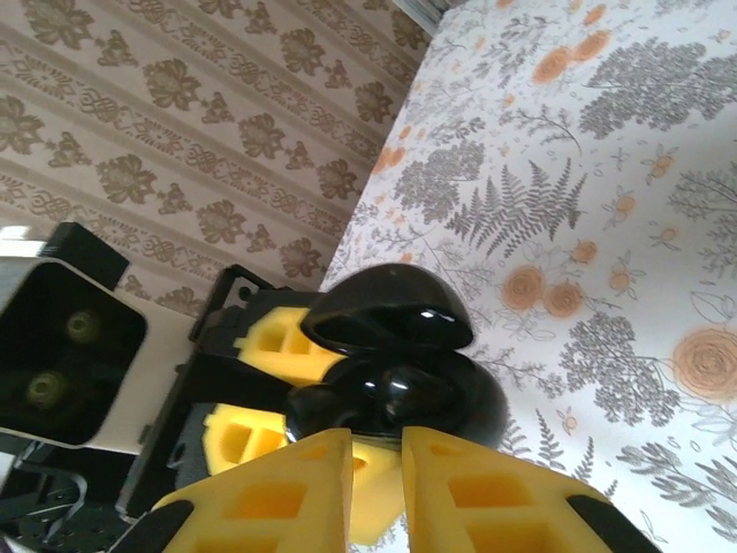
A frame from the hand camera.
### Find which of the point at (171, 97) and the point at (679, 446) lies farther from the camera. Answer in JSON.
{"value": "point at (171, 97)"}

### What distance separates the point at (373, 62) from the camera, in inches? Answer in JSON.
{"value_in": 28.8}

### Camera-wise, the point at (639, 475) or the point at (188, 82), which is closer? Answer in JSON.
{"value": "point at (639, 475)"}

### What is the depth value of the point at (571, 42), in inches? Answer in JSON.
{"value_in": 17.3}

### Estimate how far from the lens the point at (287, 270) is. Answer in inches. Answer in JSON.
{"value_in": 28.7}

